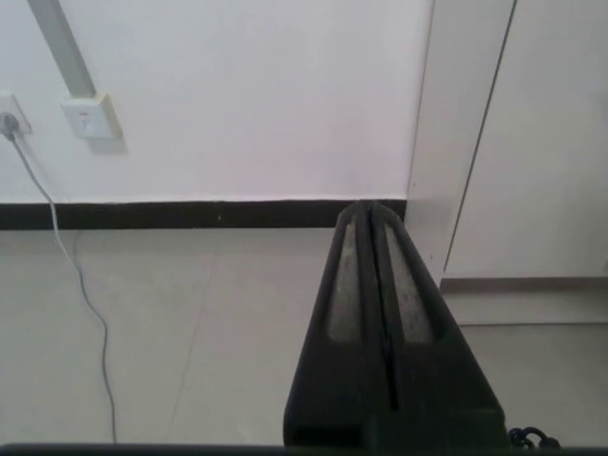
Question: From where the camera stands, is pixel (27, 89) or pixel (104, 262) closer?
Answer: pixel (27, 89)

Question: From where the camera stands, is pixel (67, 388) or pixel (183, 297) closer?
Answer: pixel (67, 388)

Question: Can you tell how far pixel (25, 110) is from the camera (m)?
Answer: 0.807

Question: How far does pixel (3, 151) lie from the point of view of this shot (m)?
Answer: 0.863

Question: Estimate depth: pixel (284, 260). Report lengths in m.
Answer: 0.914

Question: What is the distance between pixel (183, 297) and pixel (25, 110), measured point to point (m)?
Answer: 0.456

